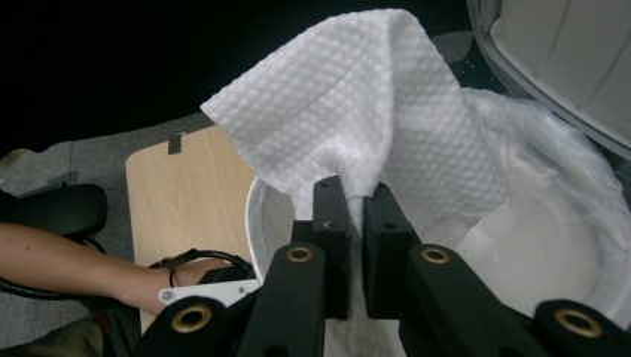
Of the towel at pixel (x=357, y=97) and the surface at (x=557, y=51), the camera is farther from the surface at (x=557, y=51).
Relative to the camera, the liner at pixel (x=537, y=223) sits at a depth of two hundred twenty-seven millimetres.
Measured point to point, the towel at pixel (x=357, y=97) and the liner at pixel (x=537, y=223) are one hundred ninety-seven millimetres apart.
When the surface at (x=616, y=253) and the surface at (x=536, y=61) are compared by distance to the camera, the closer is the surface at (x=616, y=253).
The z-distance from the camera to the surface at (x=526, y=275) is two hundred thirty-four millimetres.
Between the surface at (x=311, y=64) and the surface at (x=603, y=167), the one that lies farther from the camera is the surface at (x=603, y=167).
